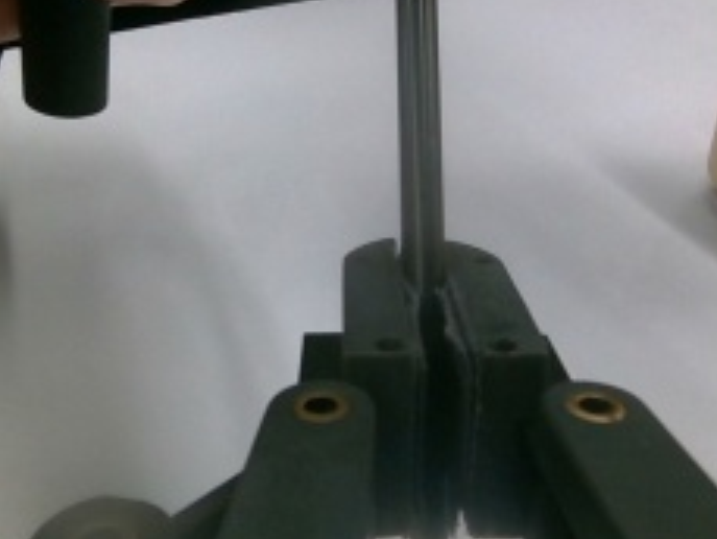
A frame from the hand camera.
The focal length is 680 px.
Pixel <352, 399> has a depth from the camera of 7.3 centimetres.
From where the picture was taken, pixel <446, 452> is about 8.5 centimetres away.
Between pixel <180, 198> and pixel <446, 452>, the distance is 24.8 centimetres.
